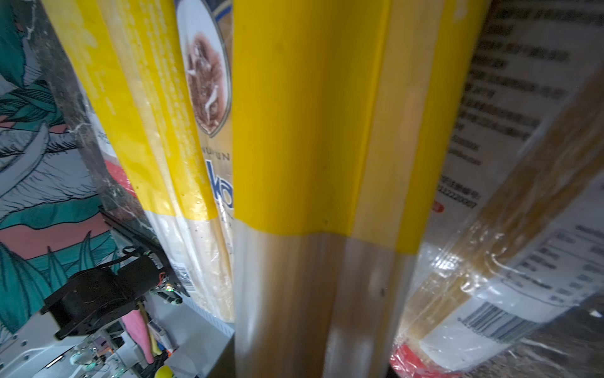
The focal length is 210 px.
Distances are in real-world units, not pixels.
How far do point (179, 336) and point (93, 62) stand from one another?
0.712 metres

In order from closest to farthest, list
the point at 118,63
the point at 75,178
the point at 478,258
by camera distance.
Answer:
the point at 478,258
the point at 118,63
the point at 75,178

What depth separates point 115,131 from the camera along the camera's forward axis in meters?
0.139

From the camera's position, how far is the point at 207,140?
112mm

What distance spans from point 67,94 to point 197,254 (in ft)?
1.546

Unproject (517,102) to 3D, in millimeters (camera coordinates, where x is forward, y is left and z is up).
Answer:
(73, -75, 30)

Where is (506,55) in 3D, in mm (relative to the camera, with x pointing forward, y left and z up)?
(73, -72, 45)

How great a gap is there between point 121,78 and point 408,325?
21.9cm

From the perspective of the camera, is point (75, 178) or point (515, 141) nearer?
point (515, 141)

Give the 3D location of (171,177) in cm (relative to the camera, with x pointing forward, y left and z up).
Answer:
(14.1, 8.5, 1.1)

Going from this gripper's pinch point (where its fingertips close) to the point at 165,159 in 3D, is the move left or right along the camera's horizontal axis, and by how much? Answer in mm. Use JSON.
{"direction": "left", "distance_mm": 85}

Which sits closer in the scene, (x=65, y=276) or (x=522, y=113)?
(x=522, y=113)

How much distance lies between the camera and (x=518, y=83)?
0.072 meters

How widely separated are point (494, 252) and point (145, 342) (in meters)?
1.087

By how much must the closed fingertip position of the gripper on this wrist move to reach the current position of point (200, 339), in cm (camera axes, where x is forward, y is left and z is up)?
(41.4, 23.7, -27.2)

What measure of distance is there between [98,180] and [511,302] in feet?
2.265

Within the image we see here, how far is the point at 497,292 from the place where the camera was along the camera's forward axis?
0.094 m

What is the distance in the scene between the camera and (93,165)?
46.9 cm

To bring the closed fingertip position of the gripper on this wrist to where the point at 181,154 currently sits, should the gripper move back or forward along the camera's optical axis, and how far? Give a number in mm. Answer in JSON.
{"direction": "forward", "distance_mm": 38}

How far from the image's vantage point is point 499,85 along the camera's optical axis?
76 mm

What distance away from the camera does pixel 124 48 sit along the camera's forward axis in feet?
0.365

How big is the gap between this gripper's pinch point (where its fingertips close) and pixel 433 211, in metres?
0.079

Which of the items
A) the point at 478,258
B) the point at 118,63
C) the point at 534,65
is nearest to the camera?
the point at 534,65

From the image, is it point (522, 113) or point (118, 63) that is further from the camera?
point (118, 63)

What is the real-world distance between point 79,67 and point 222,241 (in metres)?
0.130

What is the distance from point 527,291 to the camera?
87 mm

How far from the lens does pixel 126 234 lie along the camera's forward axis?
0.530 metres
